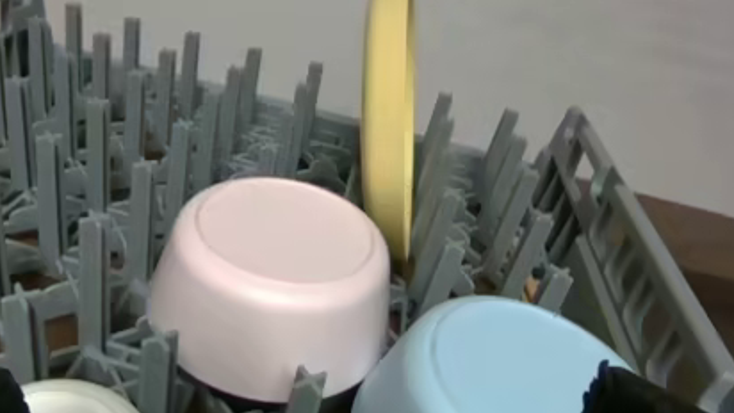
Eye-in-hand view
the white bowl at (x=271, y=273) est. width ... 103 millimeters.
